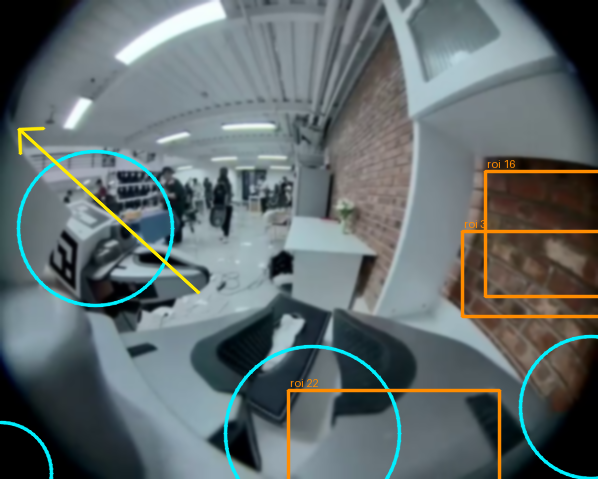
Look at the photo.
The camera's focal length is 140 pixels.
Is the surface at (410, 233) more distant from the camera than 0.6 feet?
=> yes
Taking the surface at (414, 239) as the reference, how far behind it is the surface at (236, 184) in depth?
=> Depth difference is 12.0 feet.
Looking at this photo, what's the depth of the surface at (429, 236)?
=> It's roughly 0.9 feet from the lens.
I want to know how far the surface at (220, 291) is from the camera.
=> Its depth is about 4.5 feet.
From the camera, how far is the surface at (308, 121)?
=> Somewhere near 7.4 feet.
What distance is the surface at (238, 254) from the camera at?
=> Roughly 7.2 feet from the viewpoint.
